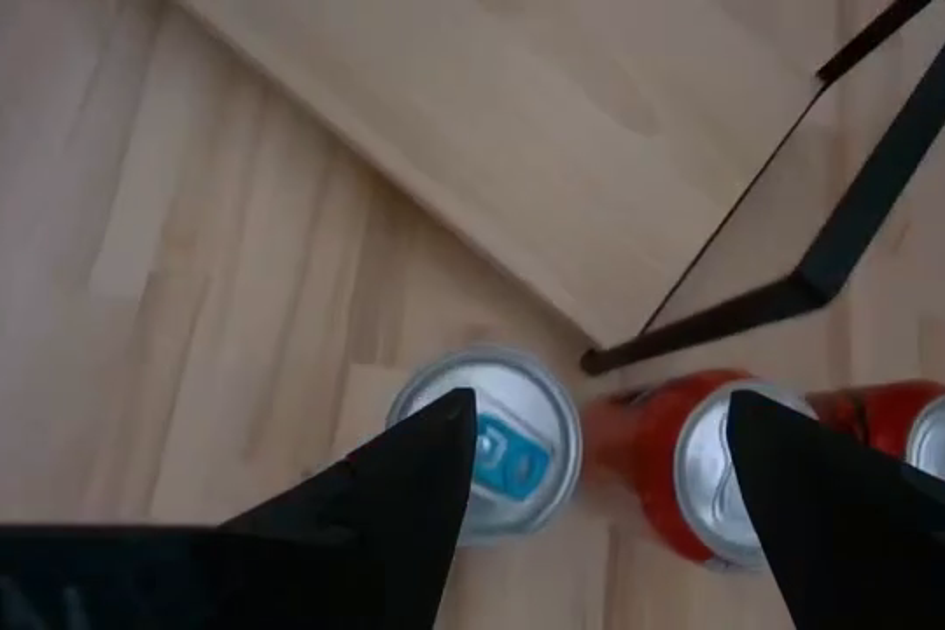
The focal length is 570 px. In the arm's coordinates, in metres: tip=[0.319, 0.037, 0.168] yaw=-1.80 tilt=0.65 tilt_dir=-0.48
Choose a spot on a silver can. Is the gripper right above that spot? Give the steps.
Silver can: pixel (527, 443)
Spot straight below the gripper: (568, 435)
Error right in the image ≈ -0.011 m
Error up in the image ≈ -0.002 m
Image right, in the arm's axes = (cos(yaw), sin(yaw)) = (cos(-1.80), sin(-1.80)) = (-0.227, -0.974)
Image up, in the arm's axes = (-sin(yaw), cos(yaw)) = (0.974, -0.227)
Move = error right × image right + error up × image up = -0.011 × (-0.227, -0.974) + (-0.002) × (0.974, -0.227) = (0.001, 0.011) m
Target = tip + move = (0.319, 0.037) + (0.001, 0.011) = (0.320, 0.048) m
Distance to move = √(0.001² + 0.011²) = 0.011 m
Lined up (within 0.02 m)? 0.011 < 0.02, so yes
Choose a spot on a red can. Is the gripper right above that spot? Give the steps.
Red can: pixel (940, 427)
Spot straight below the gripper: (568, 435)
Error right in the image ≈ 0.118 m
Error up in the image ≈ 0.004 m
Image right, in the arm's axes = (cos(yaw), sin(yaw)) = (cos(-1.80), sin(-1.80)) = (-0.227, -0.974)
Image up, in the arm's axes = (-sin(yaw), cos(yaw)) = (0.974, -0.227)
Move = error right × image right + error up × image up = 0.118 × (-0.227, -0.974) + 0.004 × (0.974, -0.227) = (-0.023, -0.116) m
Target = tip + move = (0.319, 0.037) + (-0.023, -0.116) = (0.296, -0.079) m
Distance to move = √((-0.023)² + (-0.116)²) = 0.118 m
Lined up (within 0.02 m)? 0.118 ≥ 0.02, so no
